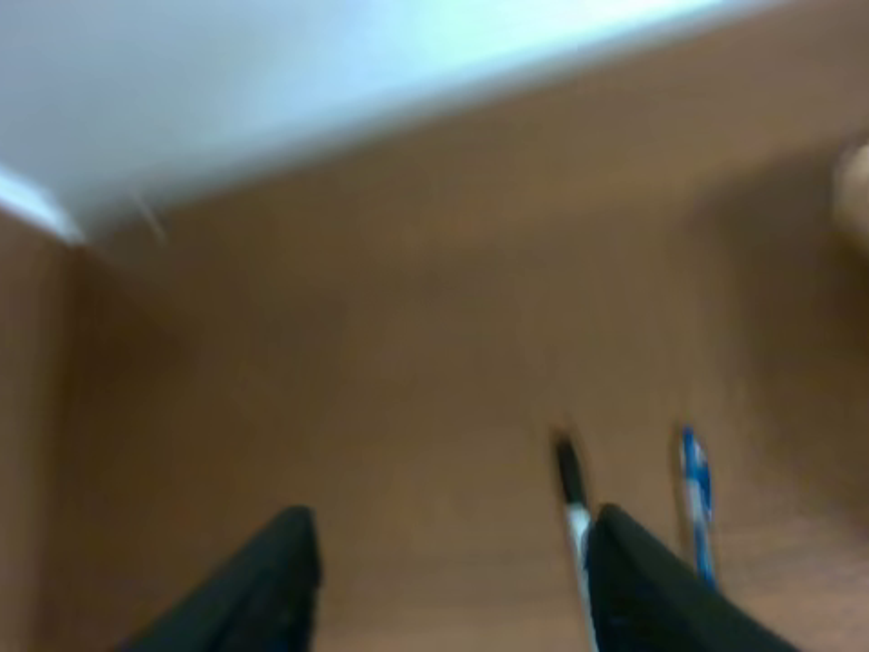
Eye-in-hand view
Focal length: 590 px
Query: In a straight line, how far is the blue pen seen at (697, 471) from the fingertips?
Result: ~31.8 centimetres
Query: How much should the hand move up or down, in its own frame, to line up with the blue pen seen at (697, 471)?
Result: 17.2 centimetres down
